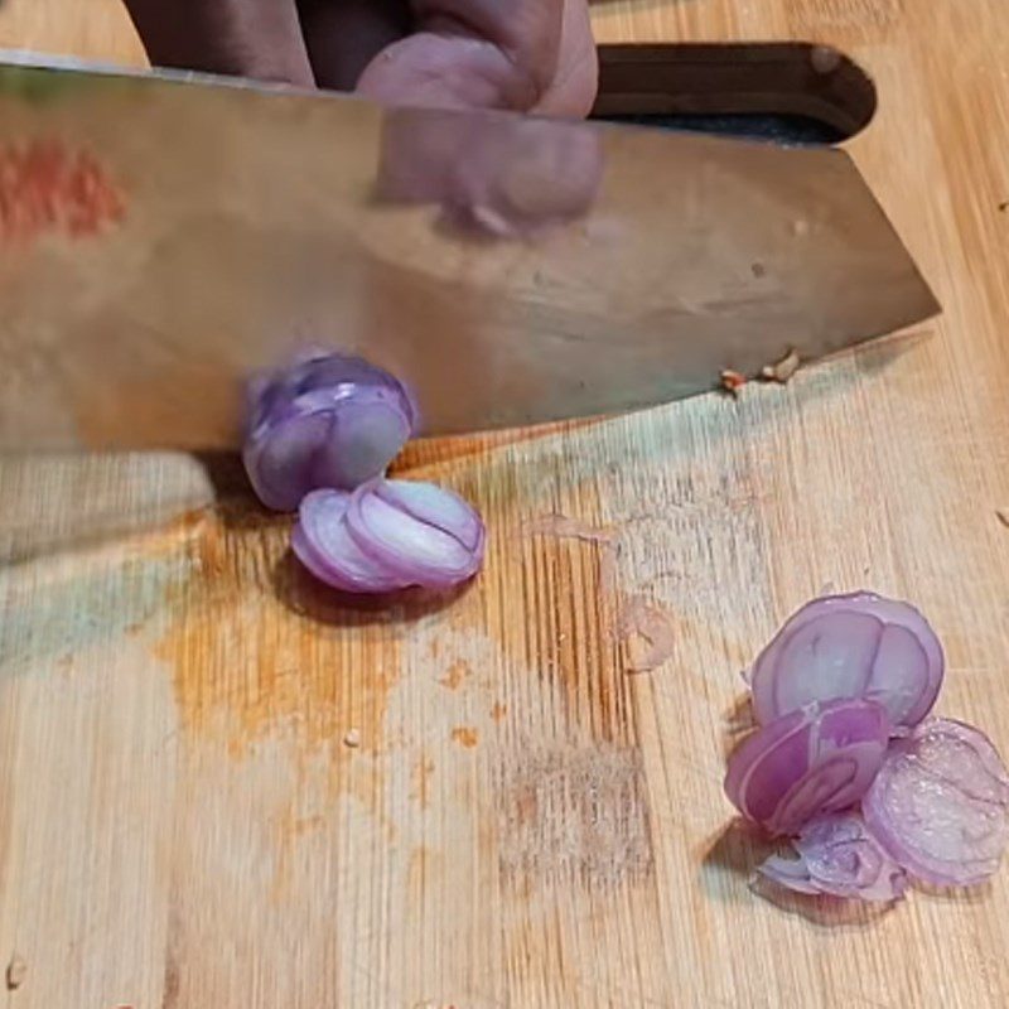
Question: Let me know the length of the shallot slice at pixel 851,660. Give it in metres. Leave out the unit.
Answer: 0.03

